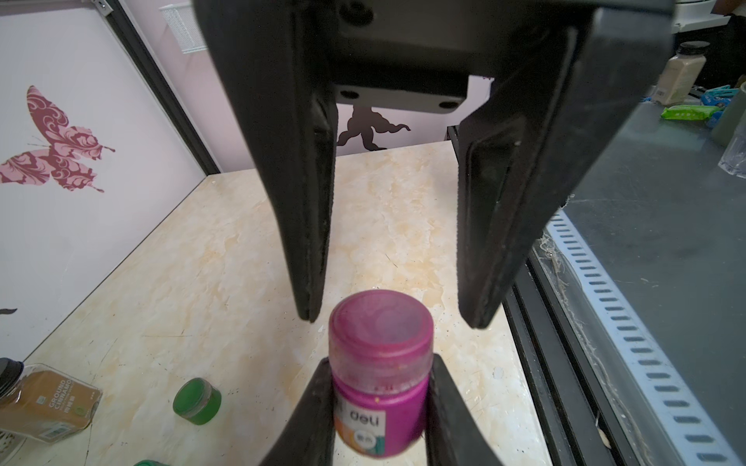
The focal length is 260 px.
**Estimate the camera's range to the magenta lid at (379, 321). I need it in m.**
0.081 meters

**How wide does the hand have to open to take the magenta lid at (379, 321)? I need it in m.**
0.031 meters

